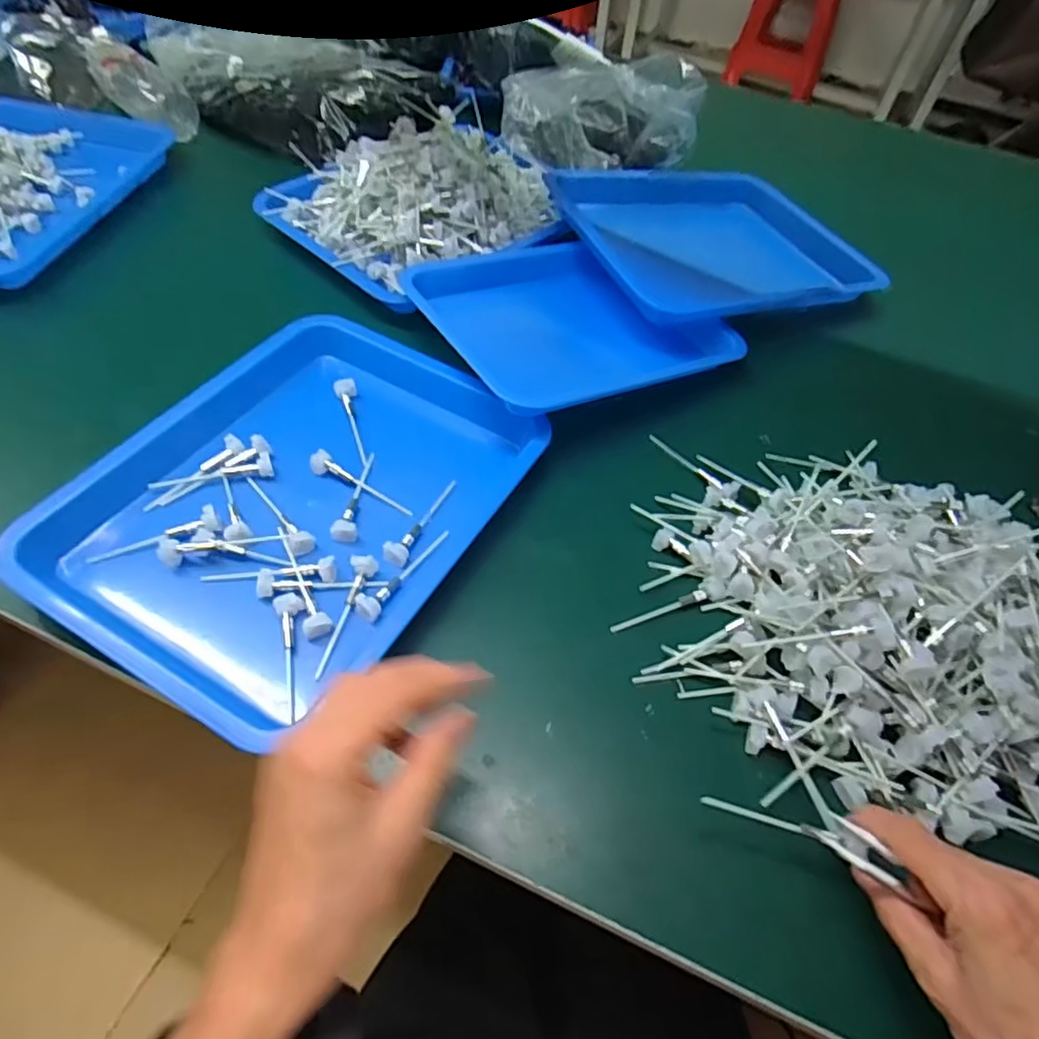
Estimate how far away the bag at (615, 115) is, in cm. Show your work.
Endpoints: (501, 89), (705, 95)
Physical span ≈ 23.8 cm
Span in pixels = √((705 − 501)² + (95 − 89)²) = 204 px
Focal length ≈ 640 px
Depth = focal length × physical span / span in pixels = 640 × 23.8 / 204 = 74.7 cm
